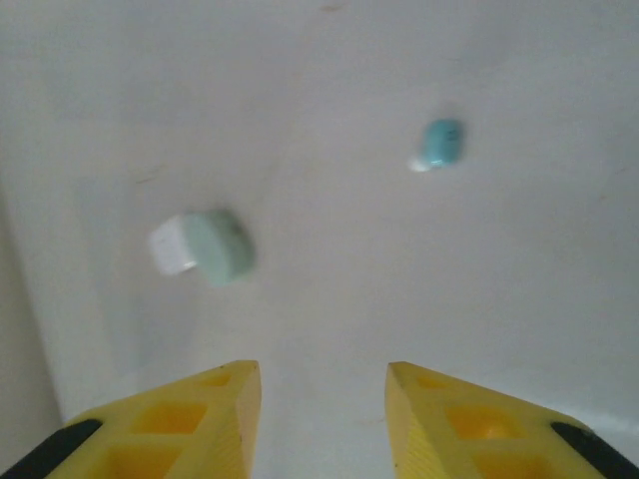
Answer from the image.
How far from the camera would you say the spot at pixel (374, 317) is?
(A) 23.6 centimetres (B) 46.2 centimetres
(A)
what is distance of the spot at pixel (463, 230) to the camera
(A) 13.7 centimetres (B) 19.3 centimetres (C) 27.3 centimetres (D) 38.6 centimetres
(B)
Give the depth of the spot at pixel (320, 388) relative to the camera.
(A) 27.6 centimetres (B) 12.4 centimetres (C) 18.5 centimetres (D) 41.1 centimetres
(A)
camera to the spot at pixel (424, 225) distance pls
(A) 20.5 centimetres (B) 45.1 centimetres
(A)
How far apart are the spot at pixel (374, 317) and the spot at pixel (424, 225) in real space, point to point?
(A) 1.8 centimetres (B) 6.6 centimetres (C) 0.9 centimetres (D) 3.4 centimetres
(B)
